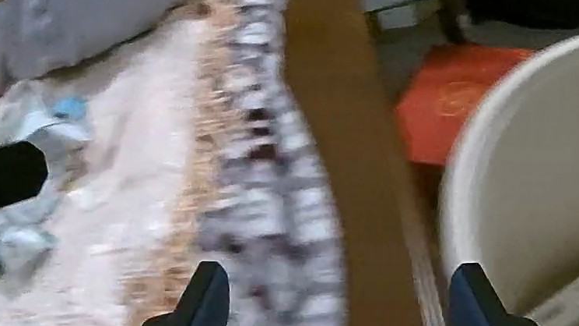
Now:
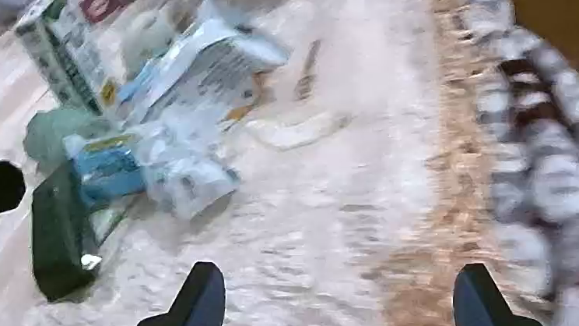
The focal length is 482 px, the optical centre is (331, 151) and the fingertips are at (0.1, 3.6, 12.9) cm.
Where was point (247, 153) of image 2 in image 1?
[65, 217]
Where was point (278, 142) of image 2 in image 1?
[84, 205]
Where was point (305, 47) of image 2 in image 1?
[114, 122]
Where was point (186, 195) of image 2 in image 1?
[11, 255]
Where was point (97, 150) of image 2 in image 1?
out of view
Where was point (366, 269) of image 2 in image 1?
[120, 298]
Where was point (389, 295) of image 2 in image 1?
[130, 315]
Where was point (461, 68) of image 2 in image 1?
[212, 124]
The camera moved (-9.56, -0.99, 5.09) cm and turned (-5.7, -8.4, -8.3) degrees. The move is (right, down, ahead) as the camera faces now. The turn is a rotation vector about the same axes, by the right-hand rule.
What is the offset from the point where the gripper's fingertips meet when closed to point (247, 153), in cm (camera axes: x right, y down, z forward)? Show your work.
In image 1: (65, 217)
Lens distortion: too large to triangulate
Estimated depth ~ 27.3 cm
Right of the camera = (x - centre x) * depth / focal length = (247 - 331) * 27.3 / 482 = -4.8 cm
Down from the camera = (y - centre y) * depth / focal length = (153 - 151) * 27.3 / 482 = 0.1 cm
From the fingertips = (right, down, depth) - fingertips = (-4.8, 0.1, 27.3) - (0.1, 3.6, 12.9) = (-4.9, -3.5, 14.4) cm
Is that point where the fingertips would close? no
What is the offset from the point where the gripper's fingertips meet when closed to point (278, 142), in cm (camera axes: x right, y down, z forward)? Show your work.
In image 1: (84, 205)
Lens distortion: too large to triangulate
Estimated depth ~ 26.9 cm
Right of the camera = (x - centre x) * depth / focal length = (278 - 331) * 26.9 / 482 = -3.0 cm
Down from the camera = (y - centre y) * depth / focal length = (142 - 151) * 26.9 / 482 = -0.5 cm
From the fingertips = (right, down, depth) - fingertips = (-3.0, -0.5, 26.9) - (0.1, 3.6, 12.9) = (-3.1, -4.1, 14.0) cm
Is that point where the fingertips would close? no
